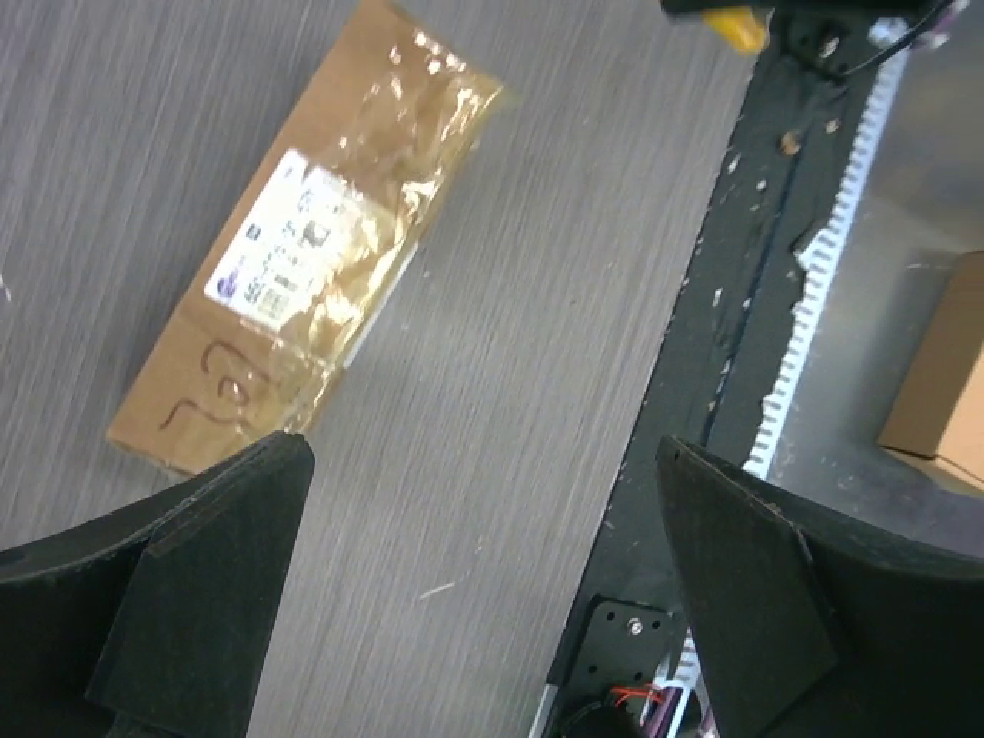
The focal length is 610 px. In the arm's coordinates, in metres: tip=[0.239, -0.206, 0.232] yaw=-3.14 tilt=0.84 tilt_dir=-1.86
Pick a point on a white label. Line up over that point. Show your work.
White label: at (274, 268)
Going straight down, the gripper lands at: (368, 373)
Error right in the image ≈ -0.050 m
Error up in the image ≈ 0.054 m
Image right, in the arm's axes = (cos(yaw), sin(yaw)) = (cos(-3.14), sin(-3.14)) = (-1.000, -0.002)
Image up, in the arm's axes = (-sin(yaw), cos(yaw)) = (0.002, -1.000)
Move = error right × image right + error up × image up = -0.050 × (-1.000, -0.002) + 0.054 × (0.002, -1.000) = (0.050, -0.054) m
Target = tip + move = (0.239, -0.206) + (0.050, -0.054) = (0.289, -0.260) m
Length of the move = √(0.050² + (-0.054)²) = 0.074 m
Lined up to begin with (within 0.02 m)? 0.074 ≥ 0.02, so no
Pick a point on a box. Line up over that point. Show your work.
Box: at (268, 326)
Going straight down, the gripper lands at: (368, 373)
Error right in the image ≈ -0.053 m
Error up in the image ≈ 0.028 m
Image right, in the arm's axes = (cos(yaw), sin(yaw)) = (cos(-3.14), sin(-3.14)) = (-1.000, -0.002)
Image up, in the arm's axes = (-sin(yaw), cos(yaw)) = (0.002, -1.000)
Move = error right × image right + error up × image up = -0.053 × (-1.000, -0.002) + 0.028 × (0.002, -1.000) = (0.053, -0.028) m
Target = tip + move = (0.239, -0.206) + (0.053, -0.028) = (0.292, -0.234) m
Length of the move = √(0.053² + (-0.028)²) = 0.060 m
Lined up to begin with (within 0.02 m)? 0.060 ≥ 0.02, so no
